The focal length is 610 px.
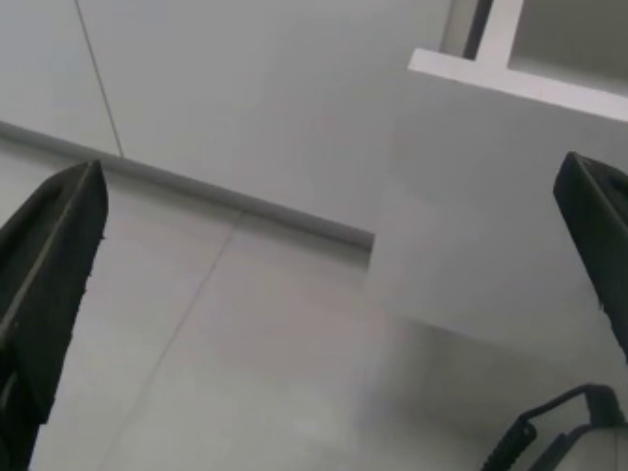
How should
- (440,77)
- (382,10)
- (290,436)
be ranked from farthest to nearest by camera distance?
(290,436) → (382,10) → (440,77)

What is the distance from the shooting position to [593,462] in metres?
0.50

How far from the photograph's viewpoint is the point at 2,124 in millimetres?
875

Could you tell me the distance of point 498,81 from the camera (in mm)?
290

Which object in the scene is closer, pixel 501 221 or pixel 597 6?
pixel 501 221

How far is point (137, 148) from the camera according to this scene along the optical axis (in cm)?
75.2

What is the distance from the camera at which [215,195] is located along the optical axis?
2.736 ft

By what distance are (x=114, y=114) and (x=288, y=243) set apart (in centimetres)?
27.7

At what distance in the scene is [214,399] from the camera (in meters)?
0.70

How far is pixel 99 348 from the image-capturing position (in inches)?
28.57

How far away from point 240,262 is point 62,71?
0.32 metres

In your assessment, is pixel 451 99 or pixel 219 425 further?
pixel 219 425

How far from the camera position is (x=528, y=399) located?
70.7cm

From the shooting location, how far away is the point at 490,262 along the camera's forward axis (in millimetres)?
378

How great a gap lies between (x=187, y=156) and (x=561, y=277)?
484mm

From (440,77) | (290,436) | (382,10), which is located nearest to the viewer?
(440,77)

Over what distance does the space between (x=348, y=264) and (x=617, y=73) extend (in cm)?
38.7

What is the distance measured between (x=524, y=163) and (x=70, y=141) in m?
0.70

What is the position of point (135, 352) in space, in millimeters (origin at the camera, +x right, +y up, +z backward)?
(-214, -139, -724)

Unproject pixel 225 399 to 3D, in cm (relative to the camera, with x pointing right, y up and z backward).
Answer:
(-10.2, -18.5, -69.8)

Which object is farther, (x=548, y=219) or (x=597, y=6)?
(x=597, y=6)

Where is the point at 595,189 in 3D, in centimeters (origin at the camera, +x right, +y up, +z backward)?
(5.5, 0.9, -12.1)

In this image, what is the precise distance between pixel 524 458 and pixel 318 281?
1.005 feet
